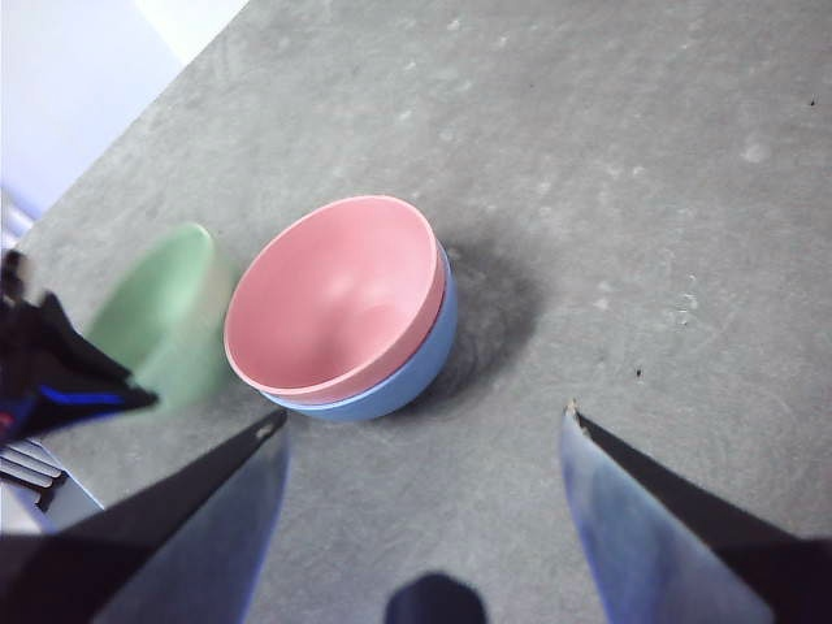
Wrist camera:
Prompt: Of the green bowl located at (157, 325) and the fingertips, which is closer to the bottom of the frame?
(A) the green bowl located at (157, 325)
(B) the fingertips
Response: (B)

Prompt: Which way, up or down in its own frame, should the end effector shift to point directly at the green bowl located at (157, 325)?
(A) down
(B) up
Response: (A)

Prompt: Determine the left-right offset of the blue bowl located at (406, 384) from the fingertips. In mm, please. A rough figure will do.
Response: 11 millimeters left.

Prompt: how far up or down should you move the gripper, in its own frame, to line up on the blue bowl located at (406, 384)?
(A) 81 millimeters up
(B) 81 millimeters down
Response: (B)

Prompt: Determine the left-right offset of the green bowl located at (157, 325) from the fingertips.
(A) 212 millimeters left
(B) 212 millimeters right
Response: (A)

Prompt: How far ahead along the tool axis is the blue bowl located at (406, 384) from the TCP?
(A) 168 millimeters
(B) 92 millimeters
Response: (A)

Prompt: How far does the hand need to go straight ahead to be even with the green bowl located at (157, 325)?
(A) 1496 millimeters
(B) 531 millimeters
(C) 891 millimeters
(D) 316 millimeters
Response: (D)

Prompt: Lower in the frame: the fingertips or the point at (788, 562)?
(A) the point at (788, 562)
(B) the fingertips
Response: (A)

